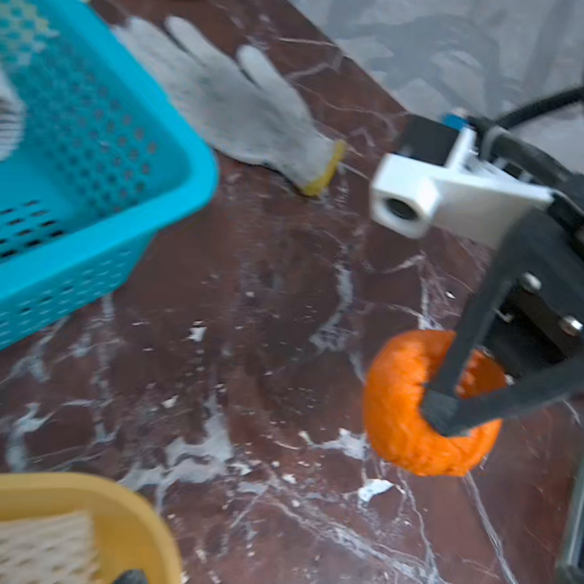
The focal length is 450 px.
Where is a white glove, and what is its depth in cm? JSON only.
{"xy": [246, 110], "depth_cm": 42.1}
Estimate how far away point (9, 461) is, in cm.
23.2
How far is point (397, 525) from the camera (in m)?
0.305
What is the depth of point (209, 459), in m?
0.273
